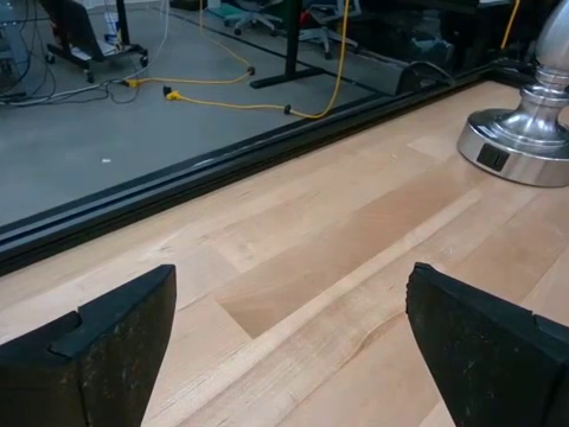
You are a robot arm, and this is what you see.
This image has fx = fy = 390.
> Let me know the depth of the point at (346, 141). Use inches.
18
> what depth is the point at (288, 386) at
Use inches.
9
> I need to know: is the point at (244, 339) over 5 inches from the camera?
Yes.
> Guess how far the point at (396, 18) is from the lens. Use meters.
3.40
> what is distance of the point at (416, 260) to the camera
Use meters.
0.32
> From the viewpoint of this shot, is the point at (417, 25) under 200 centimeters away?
No.
